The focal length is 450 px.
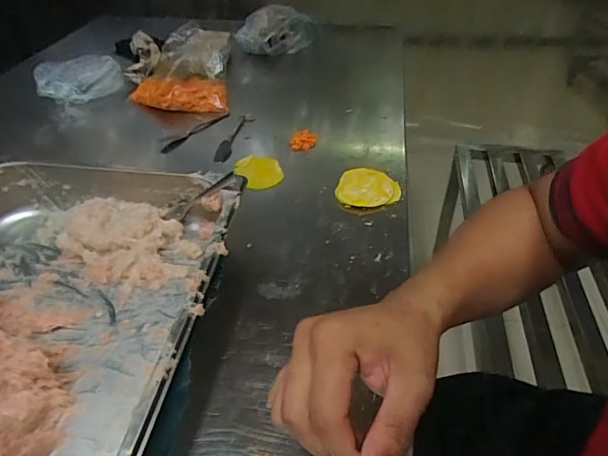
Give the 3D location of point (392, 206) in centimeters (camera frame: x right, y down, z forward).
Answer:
(11.7, -2.9, 58.7)

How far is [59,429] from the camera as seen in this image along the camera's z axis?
0.368 meters

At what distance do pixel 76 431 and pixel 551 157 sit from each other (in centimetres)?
113.8

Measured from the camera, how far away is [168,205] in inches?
21.20

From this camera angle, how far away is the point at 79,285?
0.484 m

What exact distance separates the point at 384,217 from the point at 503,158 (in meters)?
0.697

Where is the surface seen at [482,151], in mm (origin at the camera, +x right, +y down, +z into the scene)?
(445, -190, 1095)

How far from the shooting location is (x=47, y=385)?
14.90 inches

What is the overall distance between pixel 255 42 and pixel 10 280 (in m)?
0.692

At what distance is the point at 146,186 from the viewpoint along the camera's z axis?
529 mm

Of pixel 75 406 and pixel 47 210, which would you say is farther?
pixel 47 210

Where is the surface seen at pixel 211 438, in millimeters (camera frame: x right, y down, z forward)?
(-74, 170, 368)

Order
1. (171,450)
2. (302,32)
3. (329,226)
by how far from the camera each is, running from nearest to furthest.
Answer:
(171,450) → (329,226) → (302,32)

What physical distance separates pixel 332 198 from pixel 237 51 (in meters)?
0.531

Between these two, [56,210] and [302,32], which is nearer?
[56,210]

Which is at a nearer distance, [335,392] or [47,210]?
[335,392]

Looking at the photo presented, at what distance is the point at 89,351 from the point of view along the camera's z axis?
16.73 inches

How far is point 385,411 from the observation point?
0.753 feet

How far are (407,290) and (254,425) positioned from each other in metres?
0.173

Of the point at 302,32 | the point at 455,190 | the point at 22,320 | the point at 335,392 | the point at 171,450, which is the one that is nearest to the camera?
the point at 335,392

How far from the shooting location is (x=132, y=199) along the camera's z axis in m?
0.547

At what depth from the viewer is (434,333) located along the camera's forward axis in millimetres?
274

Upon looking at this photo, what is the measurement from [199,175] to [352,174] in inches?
8.36
